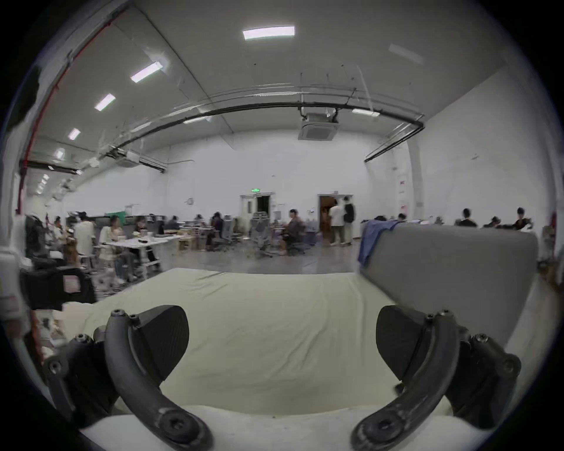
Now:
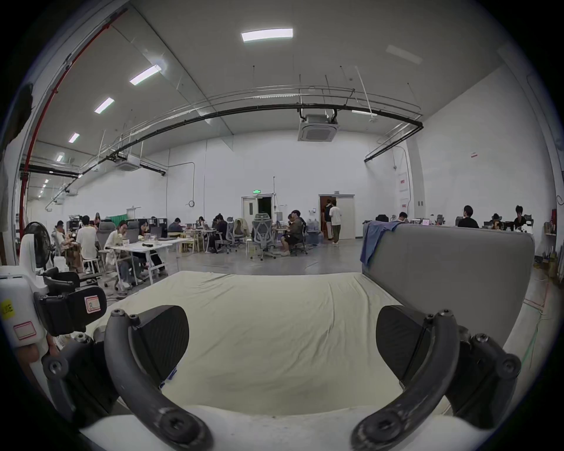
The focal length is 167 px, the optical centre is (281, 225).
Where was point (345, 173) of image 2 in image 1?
[345, 174]
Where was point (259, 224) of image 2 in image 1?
[257, 223]
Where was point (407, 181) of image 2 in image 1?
[407, 183]
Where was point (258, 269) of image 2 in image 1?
[254, 268]
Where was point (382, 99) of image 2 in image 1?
[384, 99]
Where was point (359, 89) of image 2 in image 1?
[360, 89]
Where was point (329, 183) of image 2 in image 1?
[328, 183]
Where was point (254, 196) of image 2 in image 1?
[253, 195]
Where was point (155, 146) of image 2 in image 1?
[155, 143]
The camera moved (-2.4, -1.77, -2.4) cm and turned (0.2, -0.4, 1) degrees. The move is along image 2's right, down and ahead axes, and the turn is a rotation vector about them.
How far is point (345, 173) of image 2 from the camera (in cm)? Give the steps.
Match in image 1: (345, 174)
Lens distortion: small
Without the rotation = (345, 174) rotated by (-0.2, 0.4, -1) degrees = (345, 173)
Shift in x = 345 − 345 = 0 px, too small to triangulate
Estimated depth ≈ 727.4 cm
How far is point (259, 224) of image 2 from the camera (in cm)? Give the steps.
Match in image 1: (257, 223)
Lens distortion: small
Without the rotation = (257, 223) rotated by (-0.2, 0.4, -1) degrees = (258, 224)
Shift in x = 258 − 259 = -1 px, too small to triangulate
Estimated depth ≈ 419.5 cm
